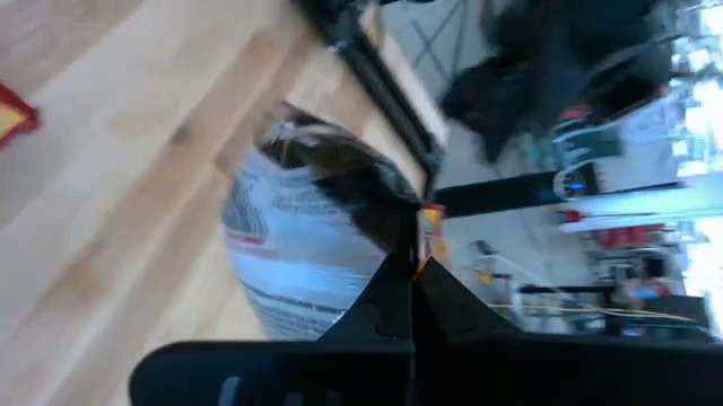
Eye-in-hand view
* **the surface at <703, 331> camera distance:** 96.6 inches
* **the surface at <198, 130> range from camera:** 14.0 inches
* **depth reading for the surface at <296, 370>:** 1.3 inches
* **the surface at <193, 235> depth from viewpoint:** 13.4 inches
